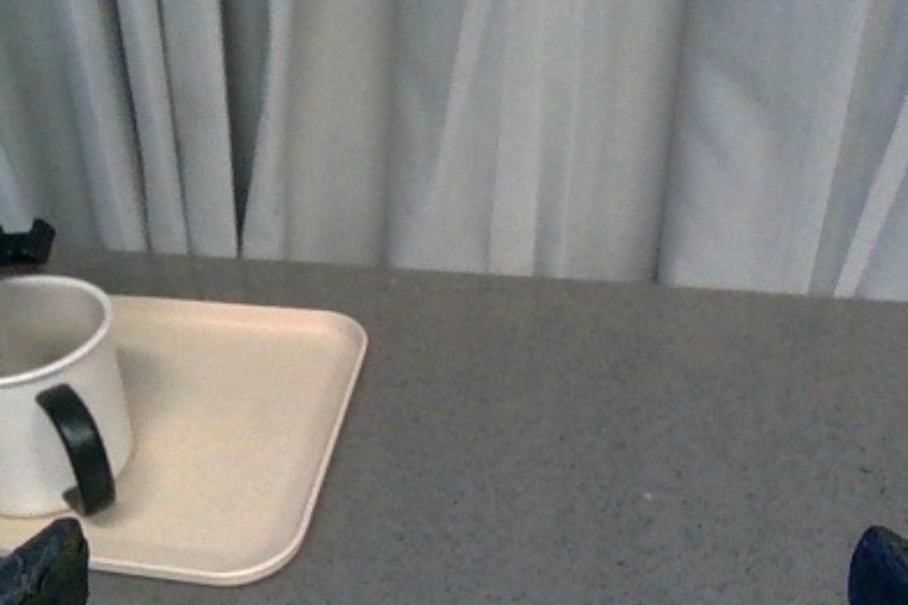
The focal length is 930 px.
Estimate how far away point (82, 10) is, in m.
0.575
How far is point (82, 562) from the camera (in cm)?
9.8
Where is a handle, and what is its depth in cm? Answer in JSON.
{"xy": [93, 494], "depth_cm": 40.8}
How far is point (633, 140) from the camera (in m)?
0.593
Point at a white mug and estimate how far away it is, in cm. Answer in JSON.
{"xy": [35, 432], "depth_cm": 40.0}
